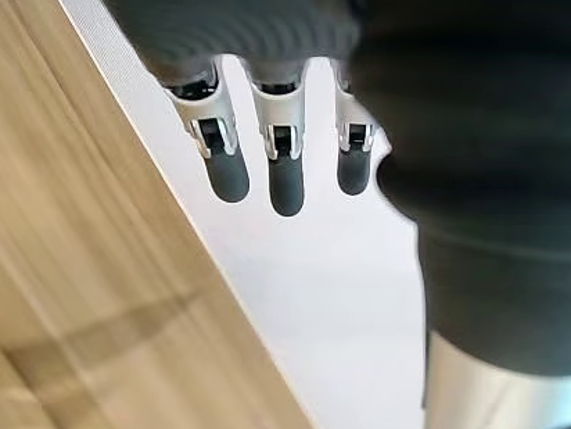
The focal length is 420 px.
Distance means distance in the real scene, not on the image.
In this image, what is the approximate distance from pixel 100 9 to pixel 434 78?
0.559 feet

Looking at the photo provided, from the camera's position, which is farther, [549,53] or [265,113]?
[265,113]

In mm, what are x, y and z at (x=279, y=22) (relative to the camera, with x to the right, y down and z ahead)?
(-1, -31, 72)

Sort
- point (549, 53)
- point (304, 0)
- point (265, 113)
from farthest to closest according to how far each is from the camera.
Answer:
1. point (265, 113)
2. point (304, 0)
3. point (549, 53)

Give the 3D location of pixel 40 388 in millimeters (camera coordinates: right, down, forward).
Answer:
(-63, 45, 110)

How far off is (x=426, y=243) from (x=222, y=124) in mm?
96

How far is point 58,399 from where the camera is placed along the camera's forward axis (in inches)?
4.36

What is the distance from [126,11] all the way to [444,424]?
0.272 feet

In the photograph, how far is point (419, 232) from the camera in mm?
56

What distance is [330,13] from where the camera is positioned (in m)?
0.066

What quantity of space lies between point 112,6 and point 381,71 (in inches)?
1.89

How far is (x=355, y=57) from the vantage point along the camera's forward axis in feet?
0.200

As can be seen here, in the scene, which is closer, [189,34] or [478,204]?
[478,204]

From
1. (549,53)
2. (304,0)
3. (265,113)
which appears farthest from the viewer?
(265,113)

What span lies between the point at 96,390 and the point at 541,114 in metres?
0.121

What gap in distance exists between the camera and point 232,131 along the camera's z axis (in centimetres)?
14.2

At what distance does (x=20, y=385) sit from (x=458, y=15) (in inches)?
4.64

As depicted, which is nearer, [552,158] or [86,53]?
[552,158]

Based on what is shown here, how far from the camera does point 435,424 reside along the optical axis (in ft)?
0.209

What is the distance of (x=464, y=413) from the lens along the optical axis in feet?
0.191

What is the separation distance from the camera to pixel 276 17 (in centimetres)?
7.1

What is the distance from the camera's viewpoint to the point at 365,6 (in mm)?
56

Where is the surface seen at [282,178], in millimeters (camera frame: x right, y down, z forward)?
(-1, -13, 154)
